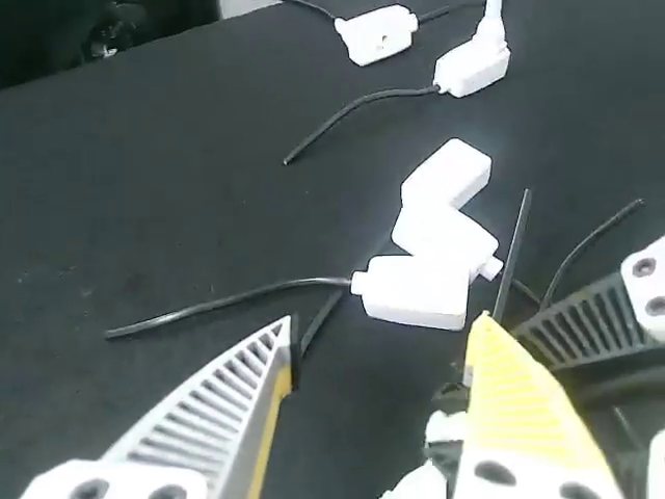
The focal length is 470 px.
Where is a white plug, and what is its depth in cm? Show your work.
Position in the image: (379, 33)
Edge pixels: (344, 43), (417, 26)
Span in pixels = √((417 − 344)² + (43 − 26)²) = 75 px
True span ≈ 5.7 cm
Depth = focal length × true span / span in pixels = 470 × 5.7 / 75 = 35.7 cm
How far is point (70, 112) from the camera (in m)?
0.338
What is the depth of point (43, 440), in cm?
21.1
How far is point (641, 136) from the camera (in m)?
0.286
